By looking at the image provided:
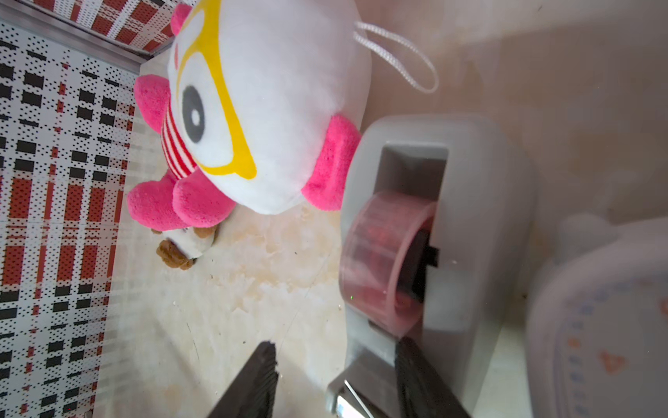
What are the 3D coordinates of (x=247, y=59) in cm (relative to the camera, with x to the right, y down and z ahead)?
(-3.2, -5.1, 9.8)

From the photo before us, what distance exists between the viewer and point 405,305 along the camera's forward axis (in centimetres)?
8.1

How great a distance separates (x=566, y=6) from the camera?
10.1 cm

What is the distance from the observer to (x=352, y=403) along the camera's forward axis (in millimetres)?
96

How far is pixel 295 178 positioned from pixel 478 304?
81 millimetres

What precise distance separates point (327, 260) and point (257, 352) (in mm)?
84

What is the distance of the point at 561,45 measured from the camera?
0.100 m

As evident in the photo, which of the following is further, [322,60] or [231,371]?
[231,371]

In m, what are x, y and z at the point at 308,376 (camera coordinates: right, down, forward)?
(-0.016, 0.100, 0.166)

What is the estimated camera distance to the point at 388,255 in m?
0.075

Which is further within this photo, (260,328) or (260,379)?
(260,328)

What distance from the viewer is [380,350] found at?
9.6 centimetres

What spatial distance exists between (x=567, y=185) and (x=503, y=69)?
51mm

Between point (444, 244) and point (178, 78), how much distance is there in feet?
0.423

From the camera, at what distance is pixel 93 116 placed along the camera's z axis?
0.532 metres

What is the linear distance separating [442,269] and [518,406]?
69 millimetres

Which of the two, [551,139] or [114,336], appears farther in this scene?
[114,336]

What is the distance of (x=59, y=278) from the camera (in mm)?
526

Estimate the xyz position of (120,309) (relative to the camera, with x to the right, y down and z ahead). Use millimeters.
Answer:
(-389, 170, 470)

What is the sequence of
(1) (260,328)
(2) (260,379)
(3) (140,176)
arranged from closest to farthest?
(2) (260,379) < (1) (260,328) < (3) (140,176)

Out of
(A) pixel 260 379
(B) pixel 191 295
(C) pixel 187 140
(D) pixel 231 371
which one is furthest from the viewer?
(B) pixel 191 295

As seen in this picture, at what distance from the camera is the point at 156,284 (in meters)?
0.361

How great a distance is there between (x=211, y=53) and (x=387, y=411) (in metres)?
0.138
